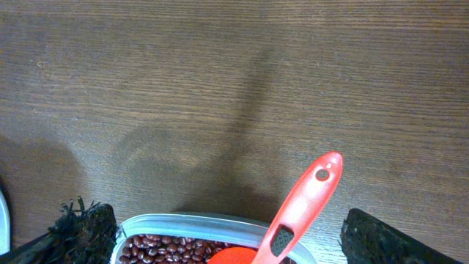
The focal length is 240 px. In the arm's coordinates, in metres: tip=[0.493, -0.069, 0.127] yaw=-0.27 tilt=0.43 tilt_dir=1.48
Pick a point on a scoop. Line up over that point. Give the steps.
Scoop: pixel (308, 197)
Where the gripper would land: (244, 167)
Gap right in the image ~ 0.039 m
Gap up in the image ~ -0.002 m
Image right, in the arm's axes = (cos(yaw), sin(yaw)) = (cos(-0.27), sin(-0.27)) = (0.964, -0.267)
Image up, in the arm's axes = (-sin(yaw), cos(yaw)) = (0.267, 0.964)
Move = gap right * image right + gap up * image up = 0.039 * (0.964, -0.267) + (-0.002) * (0.267, 0.964) = (0.037, -0.012) m
Goal = tip + move = (0.493, -0.069) + (0.037, -0.012) = (0.530, -0.081) m
Length of the move = sqrt(0.037**2 + (-0.012)**2) = 0.039 m
Already lined up (within 0.02 m)? 0.039 >= 0.02, so no
